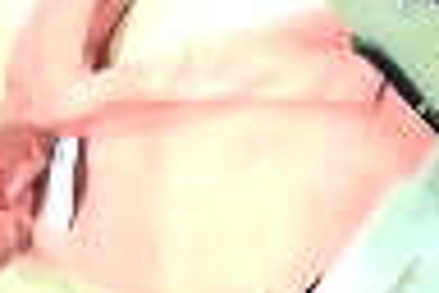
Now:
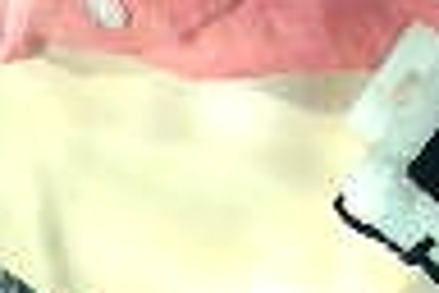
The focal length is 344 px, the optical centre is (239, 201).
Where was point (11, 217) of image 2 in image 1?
out of view
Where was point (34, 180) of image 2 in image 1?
out of view
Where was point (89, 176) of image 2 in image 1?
out of view
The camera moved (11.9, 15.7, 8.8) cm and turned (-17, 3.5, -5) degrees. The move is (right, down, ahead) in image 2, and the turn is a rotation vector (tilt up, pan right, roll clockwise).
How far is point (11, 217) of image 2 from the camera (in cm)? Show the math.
In image 1: out of view, so can't triangulate
Estimated depth ≈ 32.4 cm
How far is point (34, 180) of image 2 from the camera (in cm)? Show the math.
In image 1: out of view, so can't triangulate
Estimated depth ≈ 27.5 cm
